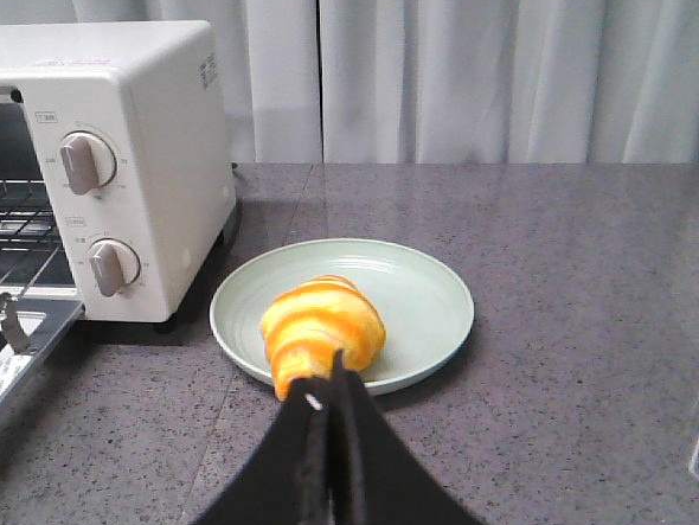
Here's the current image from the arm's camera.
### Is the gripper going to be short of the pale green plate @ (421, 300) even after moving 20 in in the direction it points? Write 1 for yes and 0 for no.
0

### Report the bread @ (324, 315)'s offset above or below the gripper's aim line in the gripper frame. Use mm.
88 down

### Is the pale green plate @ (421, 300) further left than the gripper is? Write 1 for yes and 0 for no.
0

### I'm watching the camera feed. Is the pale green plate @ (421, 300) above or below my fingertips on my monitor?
above

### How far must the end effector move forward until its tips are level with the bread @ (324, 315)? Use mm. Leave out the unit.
229

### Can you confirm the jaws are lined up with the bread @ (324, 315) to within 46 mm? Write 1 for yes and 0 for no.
0

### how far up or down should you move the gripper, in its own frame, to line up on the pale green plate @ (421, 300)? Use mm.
123 down

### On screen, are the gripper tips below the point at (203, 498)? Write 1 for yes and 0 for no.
0

